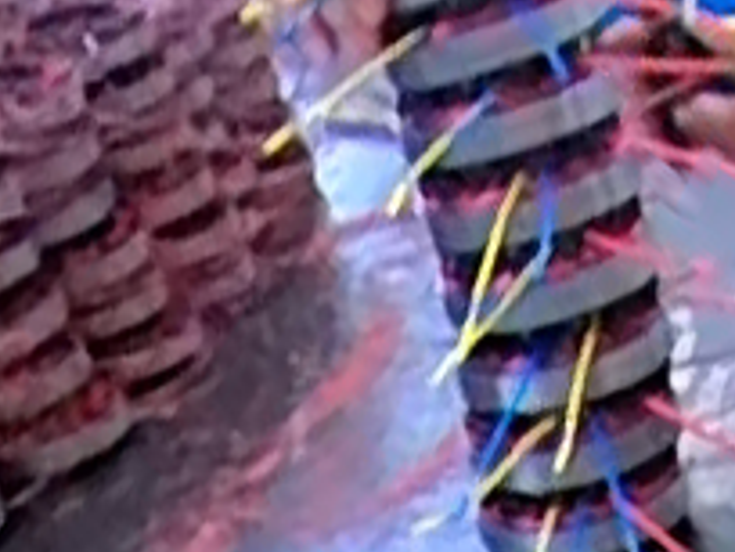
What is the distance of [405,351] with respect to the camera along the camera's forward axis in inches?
44.92

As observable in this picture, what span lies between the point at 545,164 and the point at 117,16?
459 mm

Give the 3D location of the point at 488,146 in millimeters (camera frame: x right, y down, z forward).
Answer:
(44, -48, 794)

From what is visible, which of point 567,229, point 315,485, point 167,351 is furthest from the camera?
point 167,351

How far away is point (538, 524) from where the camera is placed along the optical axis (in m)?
0.84

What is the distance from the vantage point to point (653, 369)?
2.745 ft

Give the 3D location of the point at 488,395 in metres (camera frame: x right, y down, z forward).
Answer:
(0.047, 0.046, 0.843)

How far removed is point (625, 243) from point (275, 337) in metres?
0.45

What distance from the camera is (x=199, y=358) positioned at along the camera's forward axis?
1.19m

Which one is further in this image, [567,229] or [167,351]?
[167,351]

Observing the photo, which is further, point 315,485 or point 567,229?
point 315,485

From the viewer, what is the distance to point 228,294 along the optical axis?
1234 mm

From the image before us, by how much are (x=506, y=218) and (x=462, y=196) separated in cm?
2.9

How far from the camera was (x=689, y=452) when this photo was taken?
874 mm

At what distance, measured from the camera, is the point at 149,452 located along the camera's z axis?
1096mm

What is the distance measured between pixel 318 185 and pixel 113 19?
25.2 cm

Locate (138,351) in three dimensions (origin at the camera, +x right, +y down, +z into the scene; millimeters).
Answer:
(-120, 40, 1147)

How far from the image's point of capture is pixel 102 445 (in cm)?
107.8

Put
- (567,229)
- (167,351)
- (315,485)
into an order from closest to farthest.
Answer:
1. (567,229)
2. (315,485)
3. (167,351)

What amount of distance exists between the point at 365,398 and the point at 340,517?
0.421ft

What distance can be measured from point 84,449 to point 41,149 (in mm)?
147

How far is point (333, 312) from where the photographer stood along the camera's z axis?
125.9 centimetres
